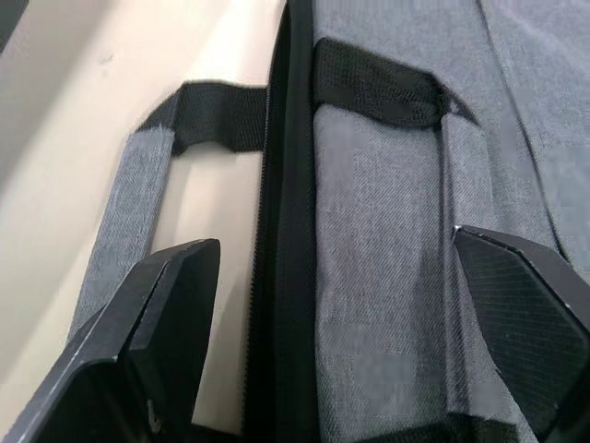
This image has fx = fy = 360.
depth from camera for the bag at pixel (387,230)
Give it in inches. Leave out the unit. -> 4.4
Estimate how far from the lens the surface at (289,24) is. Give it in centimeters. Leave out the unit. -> 15.4
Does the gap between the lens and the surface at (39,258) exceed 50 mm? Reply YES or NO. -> YES.
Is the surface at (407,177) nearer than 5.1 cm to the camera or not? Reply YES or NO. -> NO.
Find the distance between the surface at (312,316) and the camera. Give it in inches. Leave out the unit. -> 3.9
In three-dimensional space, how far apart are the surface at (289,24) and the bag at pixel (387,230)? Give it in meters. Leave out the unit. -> 0.101
